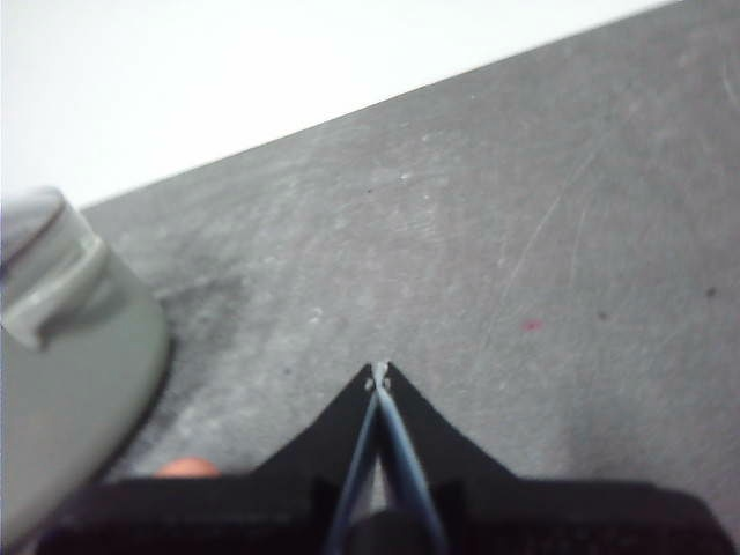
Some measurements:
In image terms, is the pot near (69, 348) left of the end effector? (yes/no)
yes
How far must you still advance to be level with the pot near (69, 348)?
It's 14.5cm.
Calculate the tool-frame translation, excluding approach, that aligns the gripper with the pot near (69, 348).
The gripper should go 17.4cm left and 7.3cm down.
